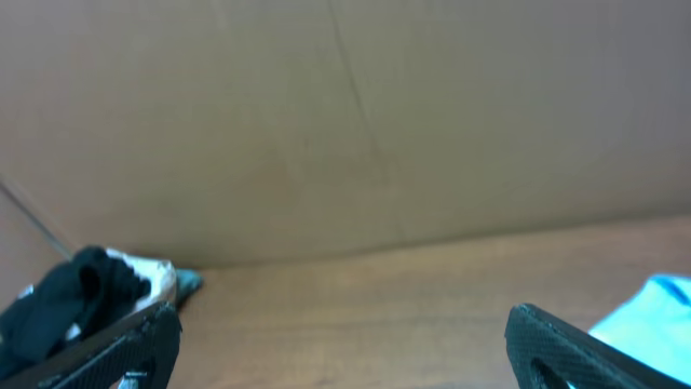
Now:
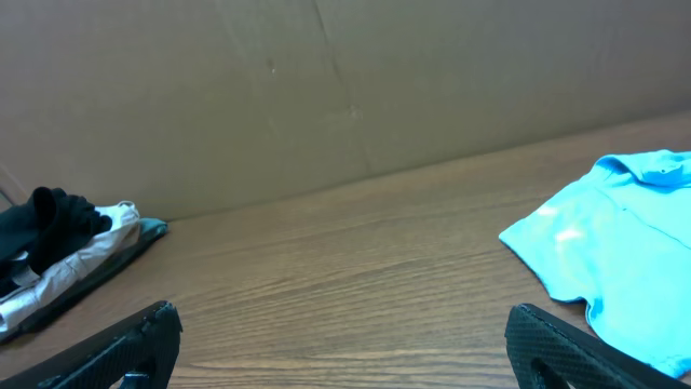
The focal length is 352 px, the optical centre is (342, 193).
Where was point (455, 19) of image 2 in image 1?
[503, 111]
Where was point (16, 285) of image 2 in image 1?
hidden
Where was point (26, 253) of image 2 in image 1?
[76, 329]
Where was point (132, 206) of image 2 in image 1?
[169, 266]
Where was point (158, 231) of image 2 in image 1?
[193, 286]
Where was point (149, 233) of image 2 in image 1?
[185, 290]
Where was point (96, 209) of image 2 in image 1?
[135, 271]
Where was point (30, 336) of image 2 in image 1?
out of view
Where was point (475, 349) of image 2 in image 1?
out of view
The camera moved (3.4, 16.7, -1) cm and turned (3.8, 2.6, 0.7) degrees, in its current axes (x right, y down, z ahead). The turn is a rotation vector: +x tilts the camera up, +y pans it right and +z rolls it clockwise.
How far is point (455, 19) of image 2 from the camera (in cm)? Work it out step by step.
In image 1: (503, 111)
Lens distortion: small
With the camera's turn undone = (503, 111) rotated by (-3.8, -2.6, -0.7) degrees = (481, 135)
Disparity in y = 135 - 19 = 116 px
Pixels from centre = 135 - 193 = -58 px
Depth = (focal length · move down - pixels from centre · move ahead) / disparity = (352 · 16.7 - (-58) · (-1)) / 116 = (5878.4 - 58) / 116 = 5820.4 / 116 = 50.2 cm
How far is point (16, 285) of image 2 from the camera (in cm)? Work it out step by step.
In image 1: hidden, so can't triangulate
Depth ≈ 51.6 cm
